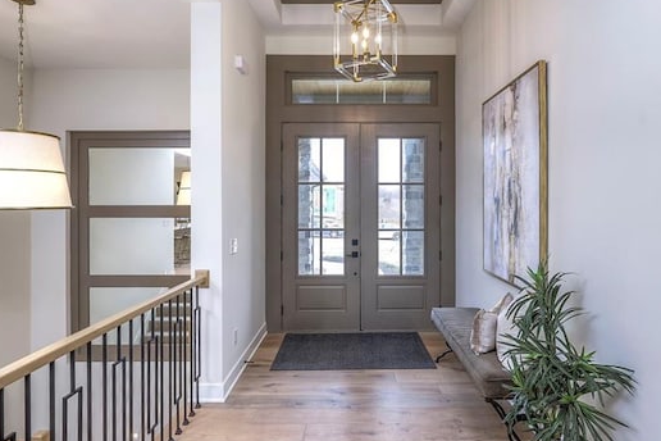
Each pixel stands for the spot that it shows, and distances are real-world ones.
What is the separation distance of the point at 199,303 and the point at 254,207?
4.31 ft

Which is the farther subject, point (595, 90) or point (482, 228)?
point (482, 228)

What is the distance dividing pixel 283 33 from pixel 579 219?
376cm

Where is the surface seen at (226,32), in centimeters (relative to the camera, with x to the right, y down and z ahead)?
(-77, -140, 323)

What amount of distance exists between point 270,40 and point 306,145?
121 cm

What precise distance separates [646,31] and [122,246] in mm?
4825

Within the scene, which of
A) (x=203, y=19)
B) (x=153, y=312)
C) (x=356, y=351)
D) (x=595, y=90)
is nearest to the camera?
(x=595, y=90)

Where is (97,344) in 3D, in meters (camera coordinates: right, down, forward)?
(-2.49, 1.33, 4.83)

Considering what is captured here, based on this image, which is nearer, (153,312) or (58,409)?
(153,312)

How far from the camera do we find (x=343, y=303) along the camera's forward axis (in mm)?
4825

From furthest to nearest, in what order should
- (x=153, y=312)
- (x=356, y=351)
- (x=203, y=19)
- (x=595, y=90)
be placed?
(x=356, y=351)
(x=203, y=19)
(x=153, y=312)
(x=595, y=90)

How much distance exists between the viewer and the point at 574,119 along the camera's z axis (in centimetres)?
209

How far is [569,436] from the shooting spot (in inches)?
65.1

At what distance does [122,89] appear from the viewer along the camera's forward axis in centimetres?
472

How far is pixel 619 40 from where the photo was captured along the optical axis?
1.71 meters

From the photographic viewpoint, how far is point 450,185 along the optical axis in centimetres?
473

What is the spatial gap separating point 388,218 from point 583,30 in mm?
2999

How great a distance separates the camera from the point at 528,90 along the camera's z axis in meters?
2.57

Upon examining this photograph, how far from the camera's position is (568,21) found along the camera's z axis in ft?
6.96

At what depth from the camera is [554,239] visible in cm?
233

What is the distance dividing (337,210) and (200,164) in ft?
6.48

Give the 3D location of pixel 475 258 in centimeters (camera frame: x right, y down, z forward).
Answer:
(135, 35, 388)

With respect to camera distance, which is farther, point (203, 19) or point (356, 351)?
point (356, 351)
